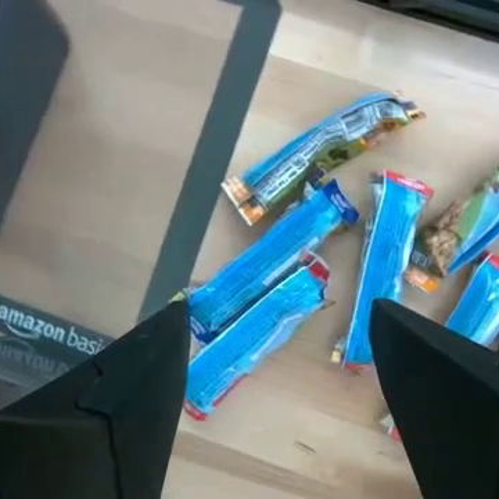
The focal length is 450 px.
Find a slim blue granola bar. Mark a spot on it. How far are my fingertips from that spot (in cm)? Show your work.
Where the fingertips would meet: pixel (291, 324), depth ~ 10.9 cm
Slim blue granola bar: pixel (300, 230), depth ~ 28.6 cm
Ahead = object depth - fingertip depth = 28.6 - 10.9 = 17.7 cm
Right of the fingertips ~ 2.3 cm
Down from the fingertips ~ -2.9 cm
Straight-line distance = sqrt(ahead**2 + right**2 + down**2) = sqrt(17.7**2 + 2.3**2 + (-2.9)**2) = 18.1 cm
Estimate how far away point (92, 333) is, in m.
0.31
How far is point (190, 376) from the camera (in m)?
0.29
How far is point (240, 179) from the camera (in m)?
0.30
